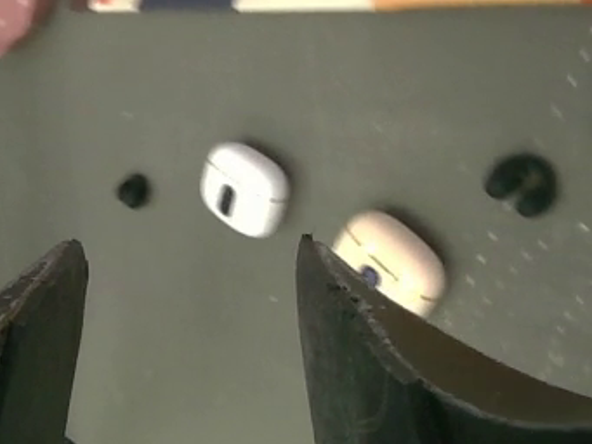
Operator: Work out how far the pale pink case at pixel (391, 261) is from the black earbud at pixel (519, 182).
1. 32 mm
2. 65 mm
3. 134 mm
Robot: 2
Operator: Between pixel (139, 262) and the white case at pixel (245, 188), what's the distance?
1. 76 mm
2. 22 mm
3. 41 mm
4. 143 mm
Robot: 4
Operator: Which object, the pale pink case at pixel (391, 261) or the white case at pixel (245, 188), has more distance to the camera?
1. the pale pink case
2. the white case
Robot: 2
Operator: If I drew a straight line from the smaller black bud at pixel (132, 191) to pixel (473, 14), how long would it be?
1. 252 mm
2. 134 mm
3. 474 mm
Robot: 1
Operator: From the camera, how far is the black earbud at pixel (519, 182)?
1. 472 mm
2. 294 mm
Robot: 2
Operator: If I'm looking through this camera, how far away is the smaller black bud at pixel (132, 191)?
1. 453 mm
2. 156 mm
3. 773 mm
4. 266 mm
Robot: 1
